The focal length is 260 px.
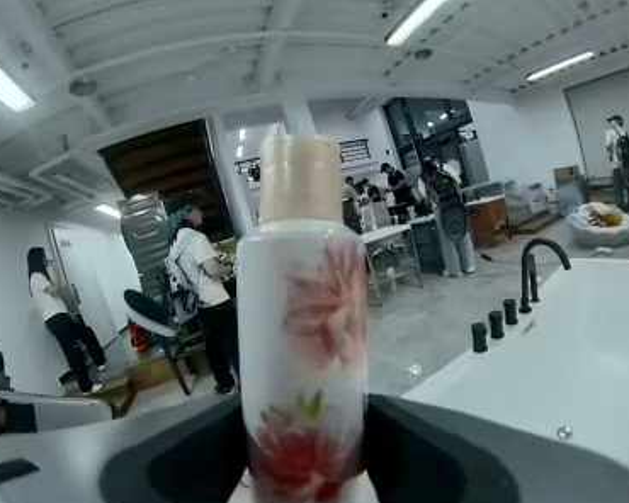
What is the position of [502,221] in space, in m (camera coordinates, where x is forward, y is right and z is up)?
(3.840, 3.194, 0.546)

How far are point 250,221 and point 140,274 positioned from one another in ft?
4.46

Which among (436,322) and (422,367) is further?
(436,322)

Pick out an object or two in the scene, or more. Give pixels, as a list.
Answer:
- white bottle (305, 398)

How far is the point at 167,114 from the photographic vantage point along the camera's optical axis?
7.564 feet

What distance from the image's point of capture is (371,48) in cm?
260.2

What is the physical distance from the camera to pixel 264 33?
1695 millimetres

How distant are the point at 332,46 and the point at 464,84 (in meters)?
3.00

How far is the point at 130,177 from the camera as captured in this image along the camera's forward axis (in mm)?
2893

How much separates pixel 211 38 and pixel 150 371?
122.68 inches

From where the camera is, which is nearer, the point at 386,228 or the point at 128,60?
the point at 128,60

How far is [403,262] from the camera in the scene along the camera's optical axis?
11.592 ft

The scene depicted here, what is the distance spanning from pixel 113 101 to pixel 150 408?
2.99 metres

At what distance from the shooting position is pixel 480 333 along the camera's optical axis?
700mm

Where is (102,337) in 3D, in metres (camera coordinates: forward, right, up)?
(3.261, -3.405, -1.334)

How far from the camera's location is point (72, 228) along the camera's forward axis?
11.061 ft

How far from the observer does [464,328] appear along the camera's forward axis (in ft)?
5.99

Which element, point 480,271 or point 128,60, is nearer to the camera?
point 128,60
